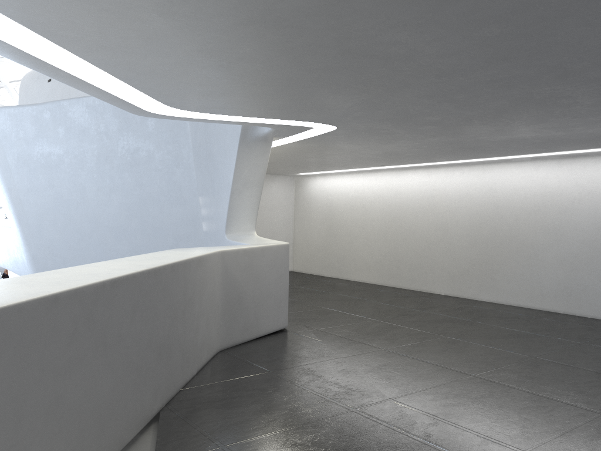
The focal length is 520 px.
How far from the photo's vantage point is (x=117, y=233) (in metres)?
15.5

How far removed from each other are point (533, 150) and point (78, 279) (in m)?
10.5

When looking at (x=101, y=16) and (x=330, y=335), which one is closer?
(x=101, y=16)

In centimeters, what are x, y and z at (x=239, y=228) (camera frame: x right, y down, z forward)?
(-142, 6, 1218)

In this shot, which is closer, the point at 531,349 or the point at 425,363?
the point at 425,363

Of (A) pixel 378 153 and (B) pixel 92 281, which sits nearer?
(B) pixel 92 281

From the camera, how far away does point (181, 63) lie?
5225mm

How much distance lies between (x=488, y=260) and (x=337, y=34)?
37.0 ft

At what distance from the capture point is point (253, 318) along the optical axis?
30.8ft

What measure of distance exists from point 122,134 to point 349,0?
505 inches

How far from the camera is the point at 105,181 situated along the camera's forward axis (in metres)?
15.6

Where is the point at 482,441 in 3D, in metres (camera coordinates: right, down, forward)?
(1.86, 2.21, 5.33)

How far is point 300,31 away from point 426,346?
6.49m

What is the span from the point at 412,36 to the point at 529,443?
4.17m

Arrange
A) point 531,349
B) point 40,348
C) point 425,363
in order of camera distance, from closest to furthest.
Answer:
1. point 40,348
2. point 425,363
3. point 531,349

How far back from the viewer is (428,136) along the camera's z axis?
1017 cm

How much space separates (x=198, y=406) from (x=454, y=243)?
1082cm

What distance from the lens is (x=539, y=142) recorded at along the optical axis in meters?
10.6

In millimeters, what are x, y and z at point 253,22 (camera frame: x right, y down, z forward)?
(-379, -1632, 4177)

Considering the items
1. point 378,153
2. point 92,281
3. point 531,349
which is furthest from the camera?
point 378,153

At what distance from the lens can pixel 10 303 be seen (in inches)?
131

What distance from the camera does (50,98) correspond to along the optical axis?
30.9 metres

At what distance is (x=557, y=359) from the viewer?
856cm
